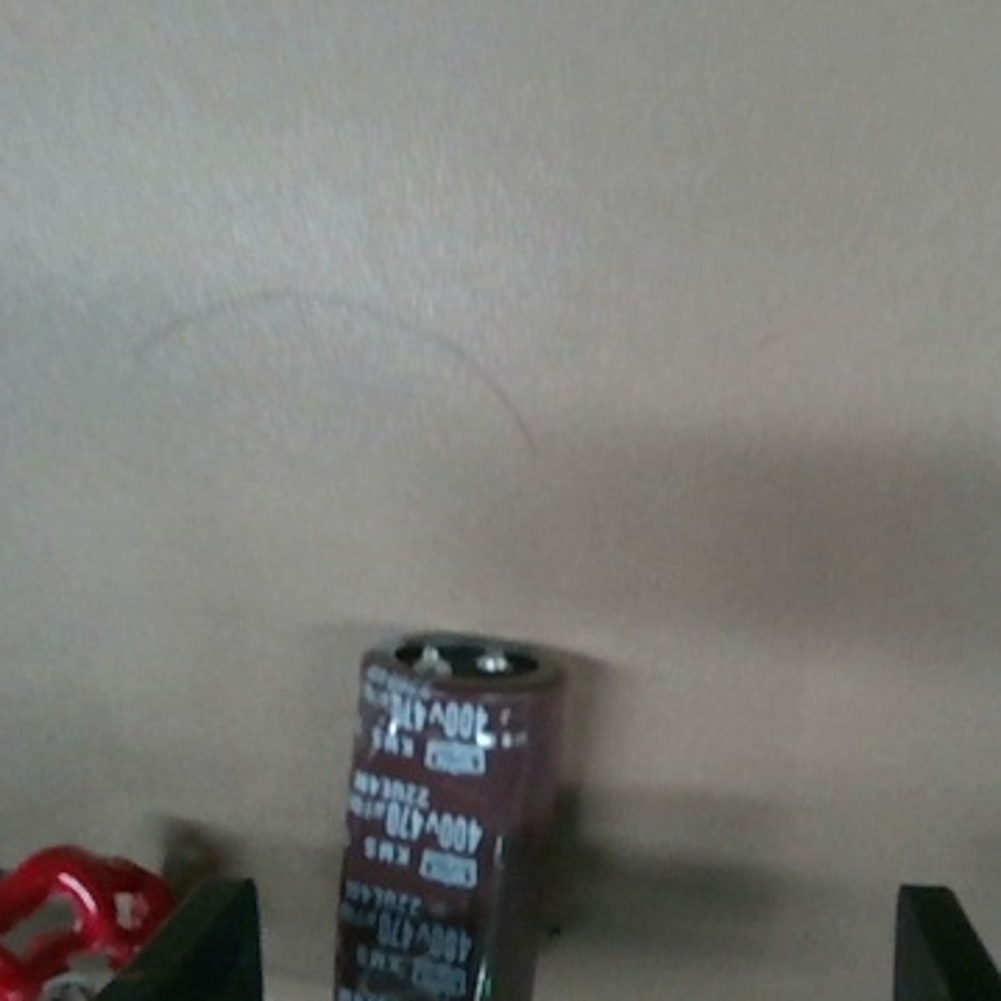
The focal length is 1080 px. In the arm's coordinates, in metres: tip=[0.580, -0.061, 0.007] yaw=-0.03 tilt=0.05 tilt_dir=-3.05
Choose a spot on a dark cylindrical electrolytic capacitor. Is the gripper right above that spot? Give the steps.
Dark cylindrical electrolytic capacitor: at (439, 865)
Where the gripper would land: (585, 908)
Gap right in the picture ≈ -0.018 m
Gap up in the picture ≈ 0.018 m
Picture right, in the arm's axes = (cos(yaw), sin(yaw)) = (cos(-0.03), sin(-0.03)) = (1.000, -0.030)
Picture up, in the arm's axes = (-sin(yaw), cos(yaw)) = (0.030, 1.000)
Move = gap right * picture right + gap up * picture up = -0.018 * (1.000, -0.030) + 0.018 * (0.030, 1.000) = (-0.017, 0.019) m
New position = tip + move = (0.580, -0.061) + (-0.017, 0.019) = (0.563, -0.042) m
Length of the move = sqrt((-0.017)^2 + 0.019^2) = 0.025 m
Lined up (within 0.02 m)? 0.025 >= 0.02, so no
